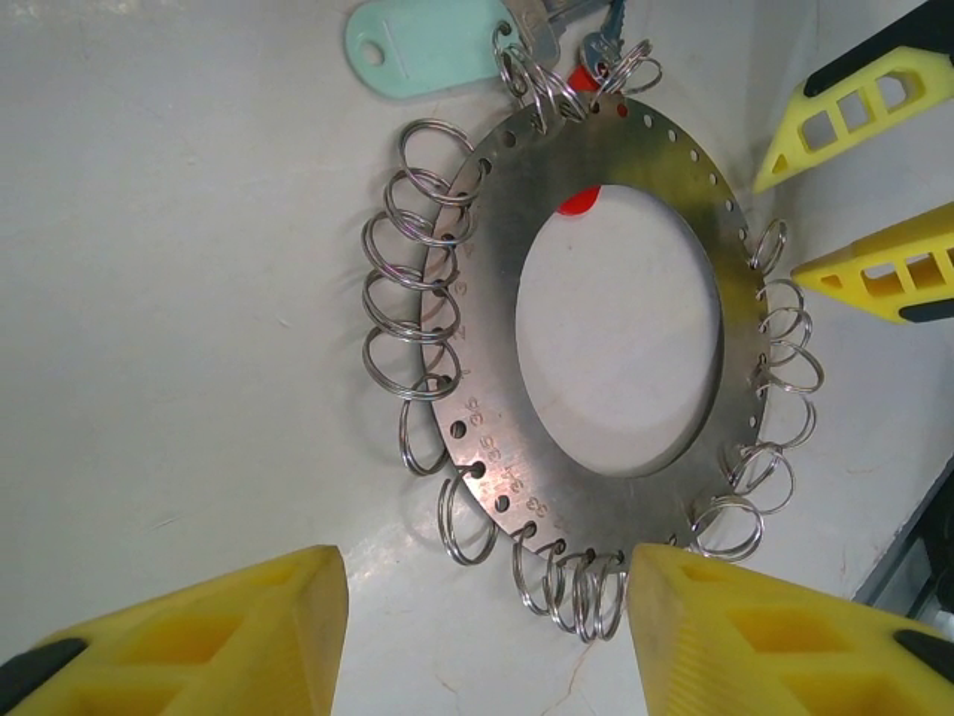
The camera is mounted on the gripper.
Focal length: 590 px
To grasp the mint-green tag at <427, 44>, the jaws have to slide left.
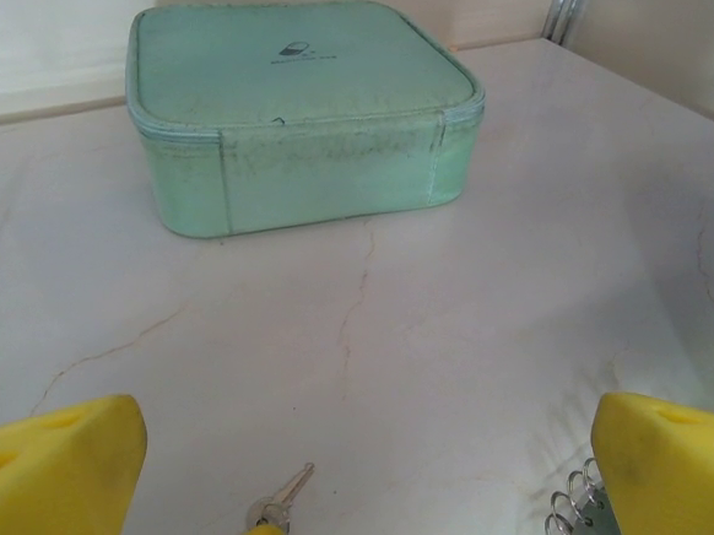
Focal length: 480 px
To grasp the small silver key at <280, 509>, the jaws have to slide left.
